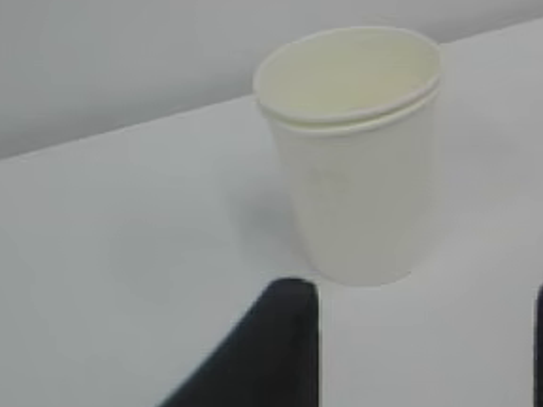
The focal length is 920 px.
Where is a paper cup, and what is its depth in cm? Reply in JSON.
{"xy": [353, 153], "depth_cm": 33.1}
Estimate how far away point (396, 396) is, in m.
0.32
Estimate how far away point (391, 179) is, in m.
0.34
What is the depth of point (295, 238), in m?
0.40
